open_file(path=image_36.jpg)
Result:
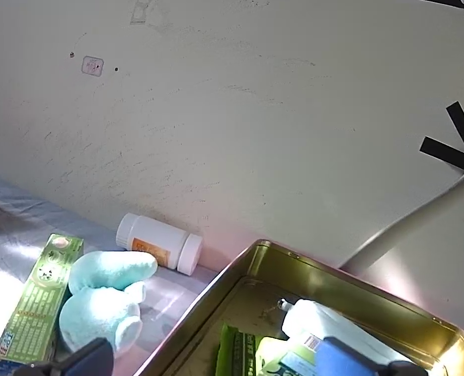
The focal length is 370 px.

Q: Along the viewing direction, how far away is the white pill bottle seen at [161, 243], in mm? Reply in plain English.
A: 433 mm, roughly.
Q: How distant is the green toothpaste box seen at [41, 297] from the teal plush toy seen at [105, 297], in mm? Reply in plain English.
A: They're about 68 mm apart.
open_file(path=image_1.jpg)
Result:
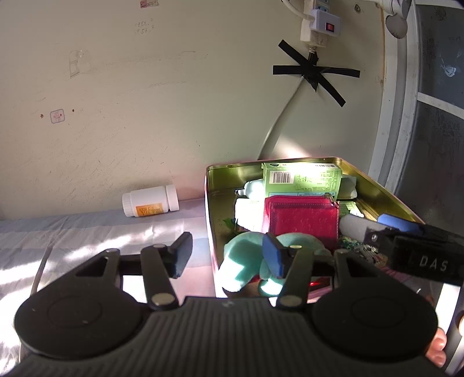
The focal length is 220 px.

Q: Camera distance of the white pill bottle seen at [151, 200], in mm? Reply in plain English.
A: Its depth is about 373 mm.
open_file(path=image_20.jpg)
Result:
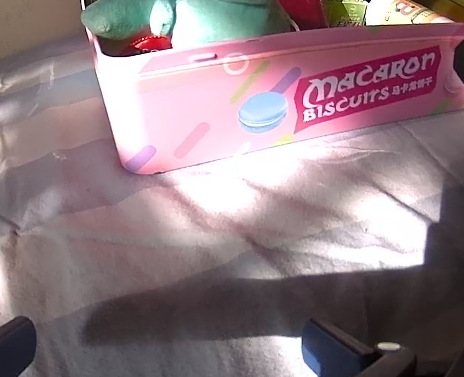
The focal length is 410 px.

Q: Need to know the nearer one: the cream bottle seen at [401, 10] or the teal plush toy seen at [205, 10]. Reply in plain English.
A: The teal plush toy is the nearer one.
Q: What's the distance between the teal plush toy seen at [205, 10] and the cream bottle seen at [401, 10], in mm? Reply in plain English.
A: 197 mm
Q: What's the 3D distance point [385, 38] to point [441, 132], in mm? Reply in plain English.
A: roughly 82 mm
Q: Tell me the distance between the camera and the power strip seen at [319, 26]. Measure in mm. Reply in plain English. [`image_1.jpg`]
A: Roughly 264 mm.
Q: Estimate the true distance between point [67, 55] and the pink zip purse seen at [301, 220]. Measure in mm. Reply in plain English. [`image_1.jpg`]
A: 459 mm
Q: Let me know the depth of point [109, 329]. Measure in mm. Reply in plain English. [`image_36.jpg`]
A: Approximately 249 mm.
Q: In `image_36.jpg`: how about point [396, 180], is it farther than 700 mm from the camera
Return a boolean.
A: False
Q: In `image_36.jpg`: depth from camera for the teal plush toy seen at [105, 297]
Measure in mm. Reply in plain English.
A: Around 269 mm.
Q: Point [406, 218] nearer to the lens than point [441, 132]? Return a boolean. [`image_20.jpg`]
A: True
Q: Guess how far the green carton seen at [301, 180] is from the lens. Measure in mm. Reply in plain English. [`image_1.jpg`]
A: Somewhere near 306 mm.
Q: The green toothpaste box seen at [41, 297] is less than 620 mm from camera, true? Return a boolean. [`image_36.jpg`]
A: True
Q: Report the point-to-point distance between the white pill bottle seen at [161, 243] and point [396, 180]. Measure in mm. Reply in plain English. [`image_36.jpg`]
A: Roughly 285 mm.
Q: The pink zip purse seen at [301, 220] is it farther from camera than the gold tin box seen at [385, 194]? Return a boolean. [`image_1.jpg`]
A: False
